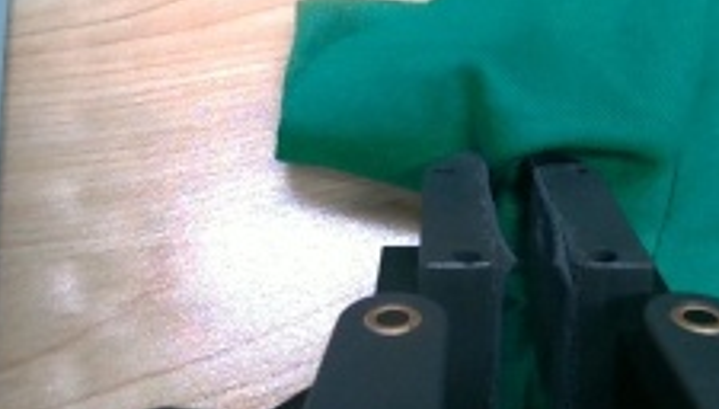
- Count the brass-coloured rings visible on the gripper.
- There are two brass-coloured rings visible.
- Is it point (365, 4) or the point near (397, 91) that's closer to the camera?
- the point near (397, 91)
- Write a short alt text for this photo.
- A black two-fingered gripper reaches over green fabric lying on a light wood-grain surface.
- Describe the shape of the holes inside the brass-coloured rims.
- Round, looking oval from this angle
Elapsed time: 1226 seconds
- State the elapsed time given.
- The elapsed time is 1226 seconds.
